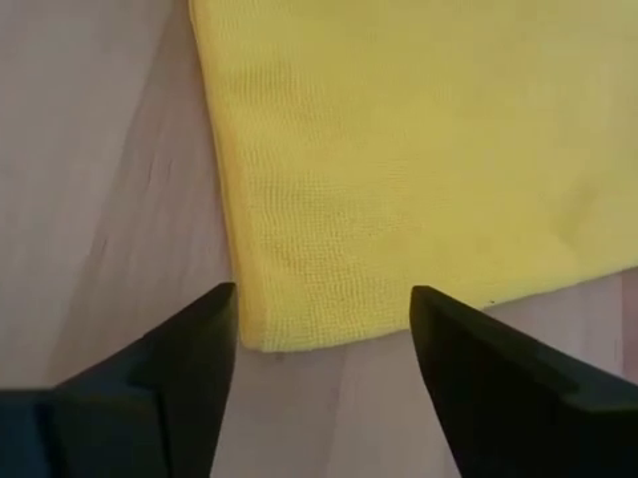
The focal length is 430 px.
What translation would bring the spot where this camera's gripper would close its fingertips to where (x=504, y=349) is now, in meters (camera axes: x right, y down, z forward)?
(0.030, 0.000, -0.036)

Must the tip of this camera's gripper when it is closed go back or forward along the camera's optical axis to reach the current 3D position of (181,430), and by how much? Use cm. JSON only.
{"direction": "back", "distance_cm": 3.9}

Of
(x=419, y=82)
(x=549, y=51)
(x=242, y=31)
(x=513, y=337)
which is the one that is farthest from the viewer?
(x=549, y=51)

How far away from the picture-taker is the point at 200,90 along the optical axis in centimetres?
15.7

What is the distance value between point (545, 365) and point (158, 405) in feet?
0.195

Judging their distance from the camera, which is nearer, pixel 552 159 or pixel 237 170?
pixel 237 170

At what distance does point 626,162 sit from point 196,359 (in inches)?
10.11

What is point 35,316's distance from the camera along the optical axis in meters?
0.121

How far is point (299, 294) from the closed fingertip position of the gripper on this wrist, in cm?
4.6

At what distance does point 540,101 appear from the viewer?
0.731 ft

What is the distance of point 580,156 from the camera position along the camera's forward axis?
22.7cm

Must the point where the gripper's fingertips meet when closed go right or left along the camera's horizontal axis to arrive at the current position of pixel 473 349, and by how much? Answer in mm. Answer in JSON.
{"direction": "right", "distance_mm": 26}

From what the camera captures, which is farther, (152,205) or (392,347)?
(392,347)

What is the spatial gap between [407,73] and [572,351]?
147 millimetres

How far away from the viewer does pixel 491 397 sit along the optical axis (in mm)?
74

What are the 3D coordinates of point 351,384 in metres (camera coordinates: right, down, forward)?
(0.011, 0.053, 0.159)

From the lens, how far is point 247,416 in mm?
141

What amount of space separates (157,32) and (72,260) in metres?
0.089

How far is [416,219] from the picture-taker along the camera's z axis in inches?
7.18

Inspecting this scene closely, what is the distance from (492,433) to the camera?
0.242 feet

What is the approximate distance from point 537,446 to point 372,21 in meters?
0.179

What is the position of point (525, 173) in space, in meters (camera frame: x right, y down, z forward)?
(0.096, -0.031, 0.209)

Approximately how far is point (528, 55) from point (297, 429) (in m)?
0.210

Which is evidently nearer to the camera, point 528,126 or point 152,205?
point 152,205

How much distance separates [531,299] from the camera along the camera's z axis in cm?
20.2

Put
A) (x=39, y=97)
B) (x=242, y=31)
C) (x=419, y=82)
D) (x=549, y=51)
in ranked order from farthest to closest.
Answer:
1. (x=549, y=51)
2. (x=419, y=82)
3. (x=242, y=31)
4. (x=39, y=97)

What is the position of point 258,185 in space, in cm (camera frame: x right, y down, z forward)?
(-2.2, -2.0, 15.6)
